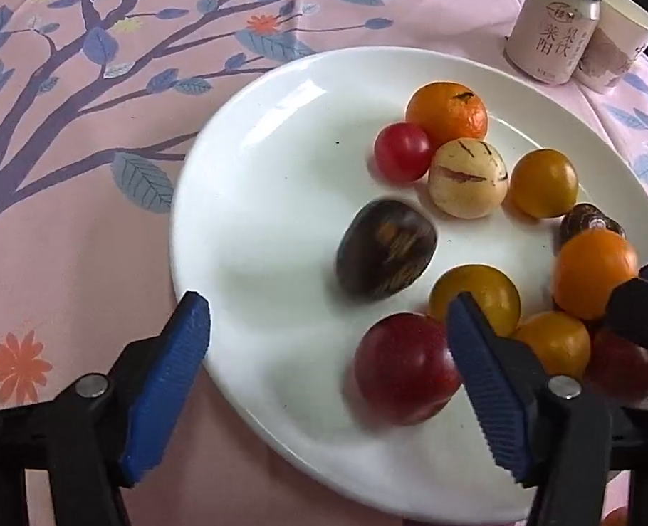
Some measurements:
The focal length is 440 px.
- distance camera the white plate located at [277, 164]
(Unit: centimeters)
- Approximately 21.0 centimeters
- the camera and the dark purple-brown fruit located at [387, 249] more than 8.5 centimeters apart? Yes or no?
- Yes
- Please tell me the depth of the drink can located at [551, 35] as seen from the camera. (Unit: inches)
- Approximately 10.9 inches
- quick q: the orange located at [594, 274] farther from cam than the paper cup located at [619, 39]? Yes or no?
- No
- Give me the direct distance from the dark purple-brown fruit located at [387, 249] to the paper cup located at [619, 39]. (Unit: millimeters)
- Approximately 307 millimeters
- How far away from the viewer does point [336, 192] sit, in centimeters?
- Approximately 21.5 centimeters
